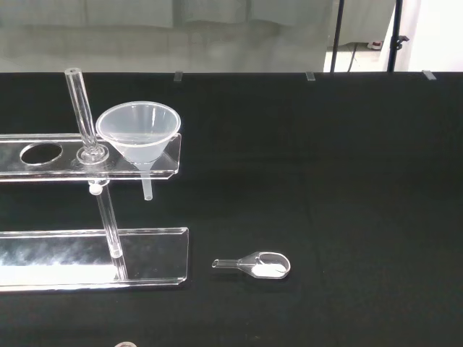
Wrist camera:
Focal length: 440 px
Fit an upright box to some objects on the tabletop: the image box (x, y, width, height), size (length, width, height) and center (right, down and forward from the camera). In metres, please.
clear plastic scoop: [212, 252, 79, 27]; [0.107, 0.028, 0.017]; [0.028, 0.127, 0.609] m

